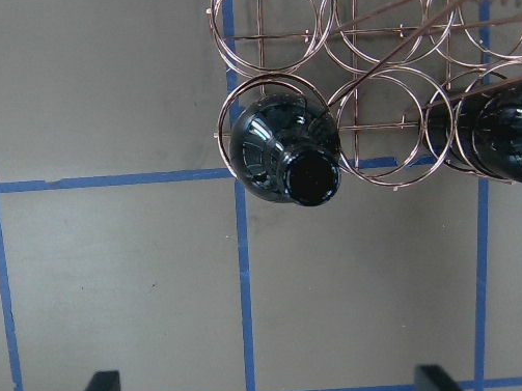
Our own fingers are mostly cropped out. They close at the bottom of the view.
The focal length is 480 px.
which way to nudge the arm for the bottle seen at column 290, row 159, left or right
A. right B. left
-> A
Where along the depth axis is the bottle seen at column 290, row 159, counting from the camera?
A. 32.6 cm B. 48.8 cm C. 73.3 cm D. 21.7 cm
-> D
